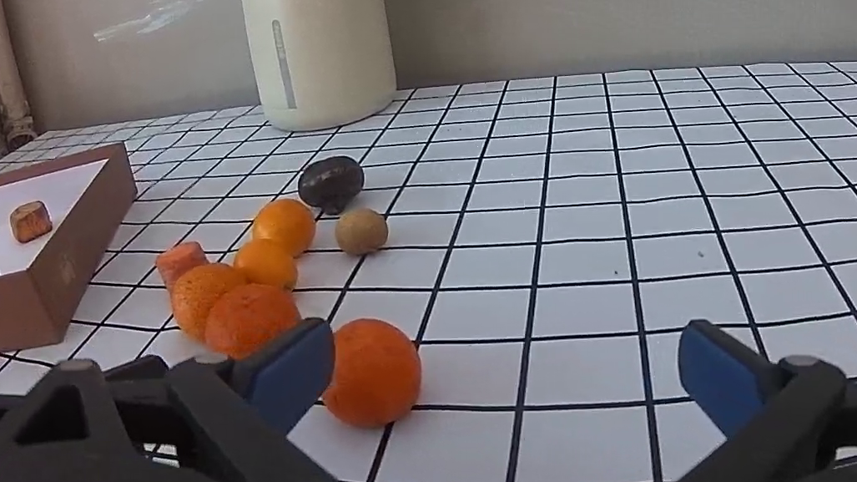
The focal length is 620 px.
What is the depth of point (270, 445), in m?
0.07
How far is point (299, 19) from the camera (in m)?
0.49
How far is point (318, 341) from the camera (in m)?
0.12
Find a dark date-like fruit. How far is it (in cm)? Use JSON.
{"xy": [327, 183], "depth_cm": 36.3}
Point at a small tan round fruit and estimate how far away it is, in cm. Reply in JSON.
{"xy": [360, 232], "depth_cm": 31.5}
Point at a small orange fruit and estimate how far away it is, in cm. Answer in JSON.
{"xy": [285, 220], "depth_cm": 31.5}
